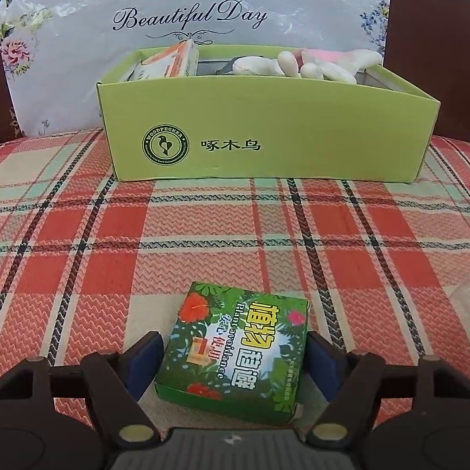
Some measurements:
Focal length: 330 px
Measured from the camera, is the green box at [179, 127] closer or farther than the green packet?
farther
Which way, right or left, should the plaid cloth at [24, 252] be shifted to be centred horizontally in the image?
right
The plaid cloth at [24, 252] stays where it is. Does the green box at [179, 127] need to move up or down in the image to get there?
down
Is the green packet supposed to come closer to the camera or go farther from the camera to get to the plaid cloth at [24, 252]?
farther
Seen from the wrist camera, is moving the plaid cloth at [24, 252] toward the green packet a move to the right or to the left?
right
